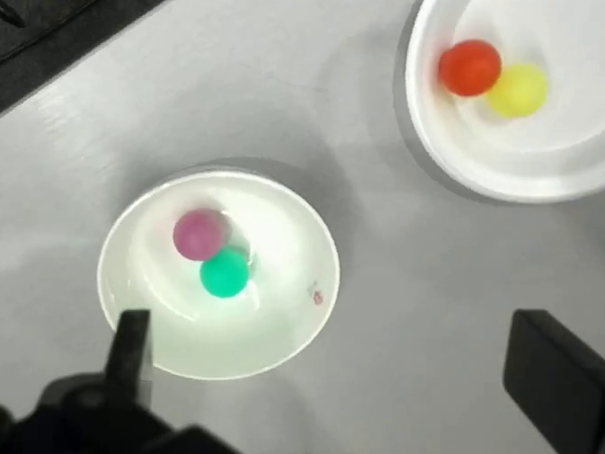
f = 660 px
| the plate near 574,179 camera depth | 55.2cm. |
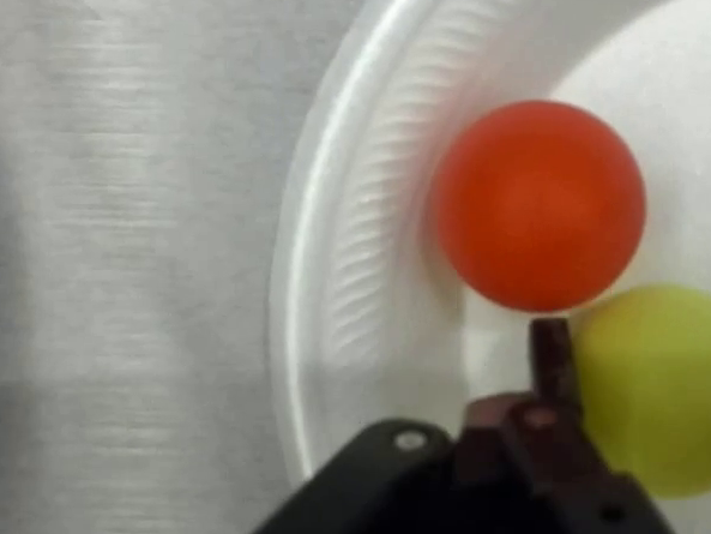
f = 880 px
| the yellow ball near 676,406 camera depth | 14.8cm. |
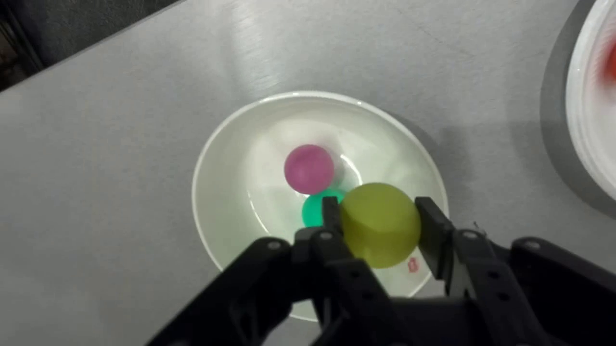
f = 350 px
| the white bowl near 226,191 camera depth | 29.2cm. |
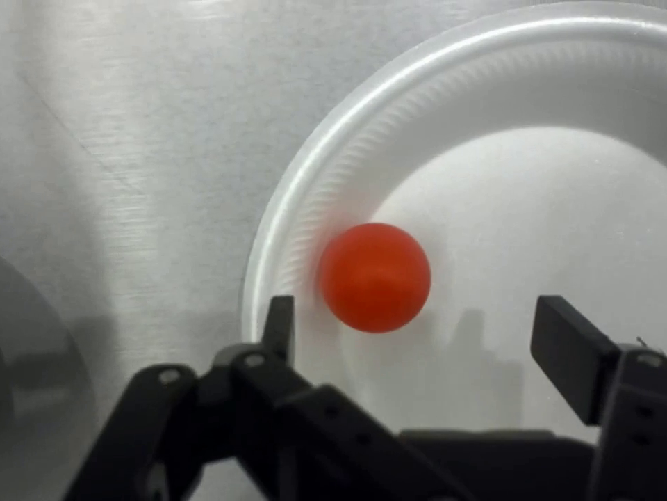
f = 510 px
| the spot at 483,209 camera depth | 20.0cm. |
